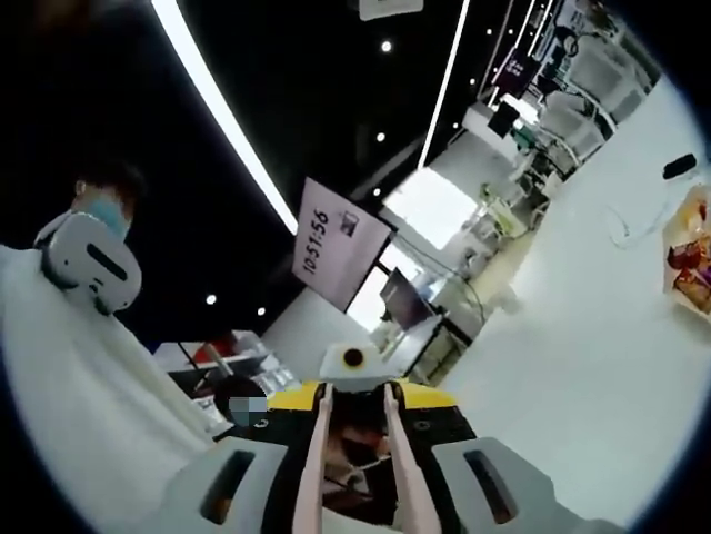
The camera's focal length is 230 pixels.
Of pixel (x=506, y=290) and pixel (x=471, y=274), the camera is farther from pixel (x=471, y=274).
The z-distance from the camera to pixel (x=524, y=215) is 9.6 ft.
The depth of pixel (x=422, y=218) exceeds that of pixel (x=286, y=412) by 16.0 ft.
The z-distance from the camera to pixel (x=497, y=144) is 14.6 ft.
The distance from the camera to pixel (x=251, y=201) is 8.6 ft.
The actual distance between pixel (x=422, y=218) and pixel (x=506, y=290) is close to 15.4 ft.
